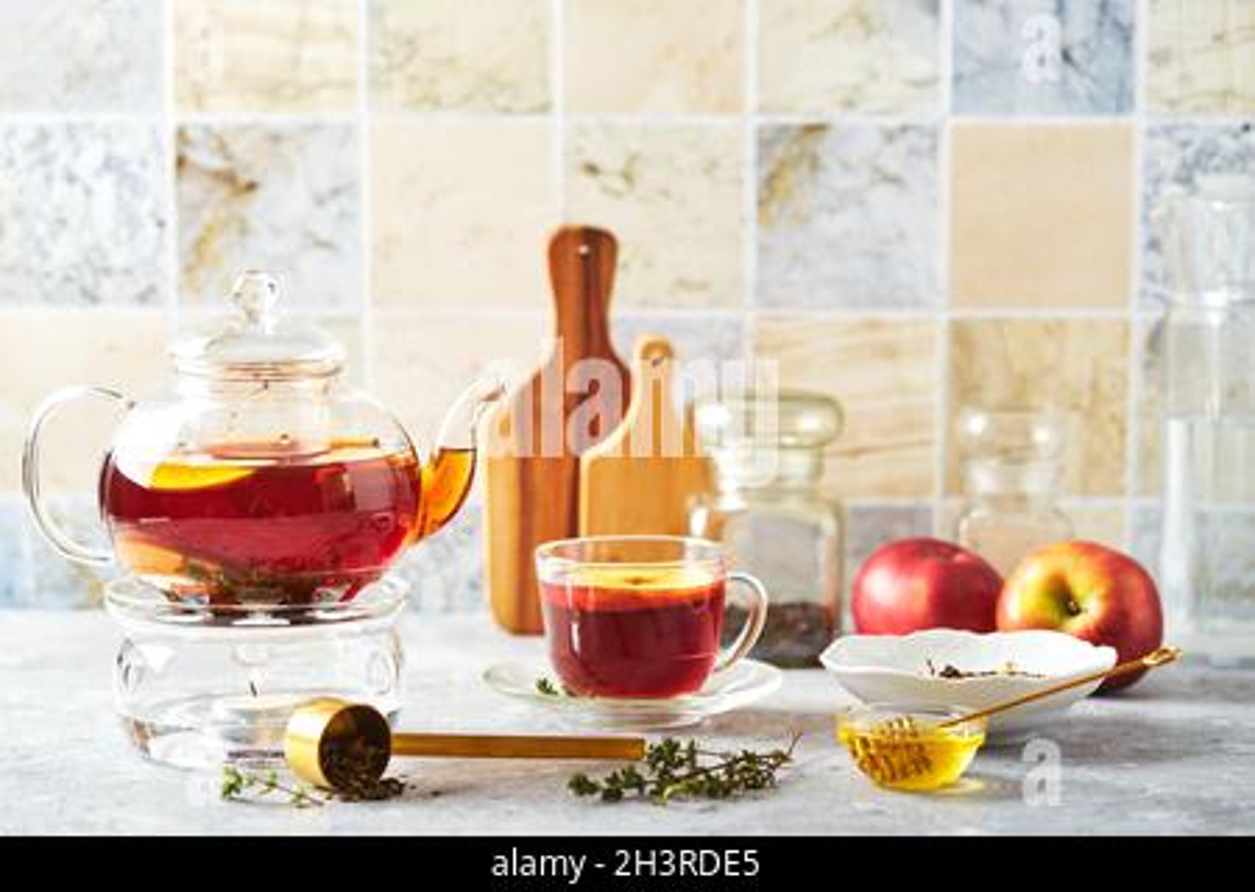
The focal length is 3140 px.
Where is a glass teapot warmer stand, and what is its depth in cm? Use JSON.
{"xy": [246, 670], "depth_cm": 134.3}
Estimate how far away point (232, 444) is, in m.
1.347
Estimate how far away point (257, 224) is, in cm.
170.1
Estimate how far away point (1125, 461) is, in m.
1.716
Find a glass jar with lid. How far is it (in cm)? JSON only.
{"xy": [776, 511], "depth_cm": 158.3}
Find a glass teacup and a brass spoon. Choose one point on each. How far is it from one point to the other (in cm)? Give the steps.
Glass teacup: pixel (640, 614), depth ≈ 138.8 cm
Brass spoon: pixel (375, 742), depth ≈ 130.6 cm
Difference across the image ≈ 12.1 cm
Depth difference = 138.8 − 130.6 = 8.2 cm
Straight-line distance = √(difference across the image² + depth difference²) = √(12.1² + 8.2²) = 14.6 cm
